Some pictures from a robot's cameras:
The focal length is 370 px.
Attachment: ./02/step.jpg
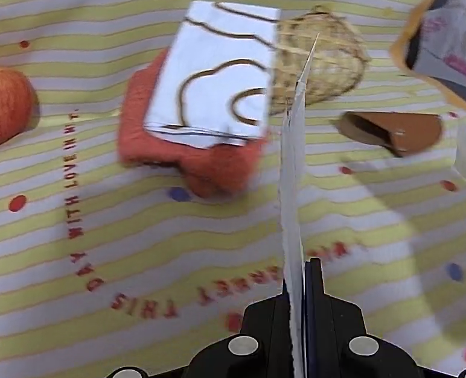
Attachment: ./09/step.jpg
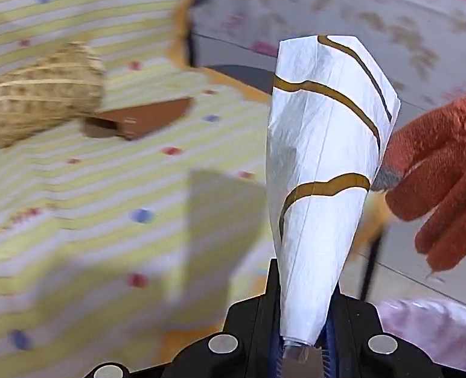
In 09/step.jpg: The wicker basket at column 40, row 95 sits 34 centimeters from the camera.
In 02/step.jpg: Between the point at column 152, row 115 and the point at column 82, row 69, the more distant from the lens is the point at column 82, row 69.
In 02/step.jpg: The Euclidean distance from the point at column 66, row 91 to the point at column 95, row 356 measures 25 centimeters.
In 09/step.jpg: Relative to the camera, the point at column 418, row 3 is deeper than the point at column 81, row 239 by 26 centimeters.
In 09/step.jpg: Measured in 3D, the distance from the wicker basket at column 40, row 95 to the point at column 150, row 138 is 13 centimeters.
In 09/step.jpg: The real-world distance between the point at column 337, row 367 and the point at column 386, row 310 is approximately 41 centimeters.
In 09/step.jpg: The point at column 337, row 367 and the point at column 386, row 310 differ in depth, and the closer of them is the point at column 337, row 367.
